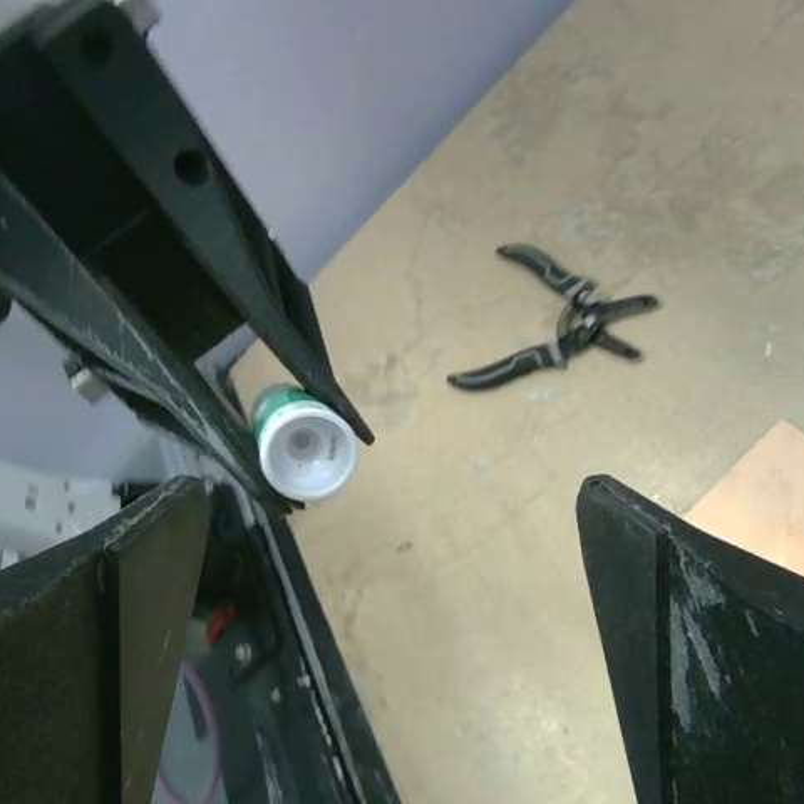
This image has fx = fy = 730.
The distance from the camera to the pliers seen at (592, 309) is 54 cm.
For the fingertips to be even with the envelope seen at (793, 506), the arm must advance 16 cm.
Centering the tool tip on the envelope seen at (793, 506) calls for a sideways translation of 22 cm right.
